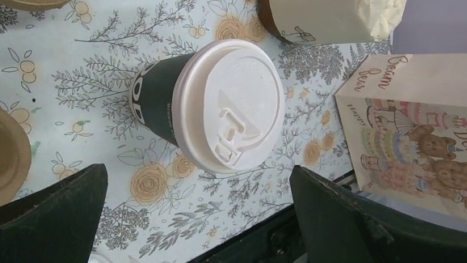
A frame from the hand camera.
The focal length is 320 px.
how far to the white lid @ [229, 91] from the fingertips 0.066 m.
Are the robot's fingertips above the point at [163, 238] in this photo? Yes.
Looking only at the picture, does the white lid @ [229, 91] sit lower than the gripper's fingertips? No.
